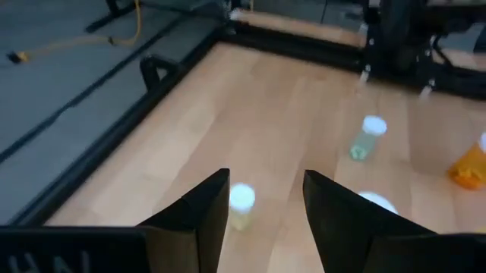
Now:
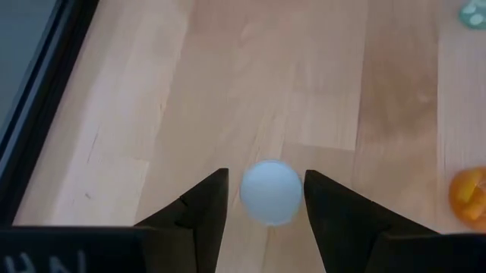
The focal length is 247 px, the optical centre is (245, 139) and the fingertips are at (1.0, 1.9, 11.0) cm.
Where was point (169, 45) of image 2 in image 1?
[201, 127]
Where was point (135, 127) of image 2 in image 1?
[168, 162]
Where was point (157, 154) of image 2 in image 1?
[177, 180]
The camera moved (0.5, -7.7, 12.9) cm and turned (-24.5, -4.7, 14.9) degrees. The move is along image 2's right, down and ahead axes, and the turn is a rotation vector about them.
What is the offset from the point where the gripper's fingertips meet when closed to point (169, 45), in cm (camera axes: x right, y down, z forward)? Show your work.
Match in image 1: (201, 127)
Lens distortion: small
Corrected for the turn = (201, 127) rotated by (24.5, 4.7, -14.9) degrees = (202, 25)
Shift in x = 202 − 169 = 33 px
Pixels from centre = 202 − 245 = -43 px
Depth = (focal length × move right − pixels from centre × move ahead) / shift = (247 × 0.5 − (-43) × 12.9) / 33 = (123.5 − (-554.7)) / 33 = 678.2 / 33 = 20.6 cm
Right of the camera = (x − centre x) × depth / focal length = (169 − 245) × 20.6 / 247 = -6.3 cm
Down from the camera = (y − centre y) × depth / focal length = (45 − 139) × 20.6 / 247 = -7.8 cm
From the fingertips = (right, down, depth) − fingertips = (-6.3, -7.8, 20.6) − (1.0, 1.9, 11.0) = (-7.3, -9.7, 9.6) cm
Between the fingers? no
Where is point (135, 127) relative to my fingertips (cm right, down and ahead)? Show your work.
Match in image 1: (168, 162)
Lens distortion: small
Corrected for the turn = (168, 162) rotated by (24.5, 4.7, -14.9) degrees = (182, 72)
Shift in y = 72 − 127 = -55 px
Pixels from centre = 72 − 139 = -67 px
Depth = (focal length × move down − pixels from centre × move ahead) / shift = (247 × (-7.7) − (-67) × 12.9) / (-55) = (-1901.9 − (-864.3)) / (-55) = -1037.6 / (-55) = 18.9 cm
Right of the camera = (x − centre x) × depth / focal length = (135 − 245) × 18.9 / 247 = -8.4 cm
Down from the camera = (y − centre y) × depth / focal length = (127 − 139) × 18.9 / 247 = -0.9 cm
From the fingertips = (right, down, depth) − fingertips = (-8.4, -0.9, 18.9) − (1.0, 1.9, 11.0) = (-9.4, -2.8, 7.9) cm
Between the fingers? no
